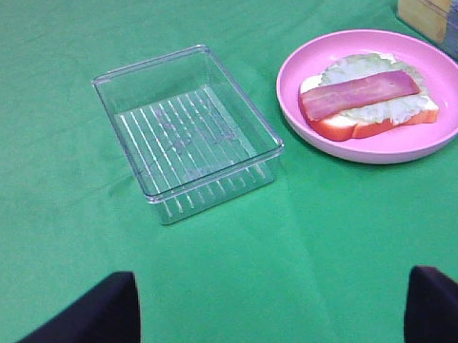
To bring the tool in line with the plate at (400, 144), nudge it right.
Relative to the jaws, the side-to-side position of the sandwich at (368, 94) is 4 inches to the right.
The plate lies ahead of the gripper tips, along the gripper axis, by 15 inches.
Counting only the direction the gripper points, the sandwich at (368, 94) is ahead of the jaw tips by 16 inches.
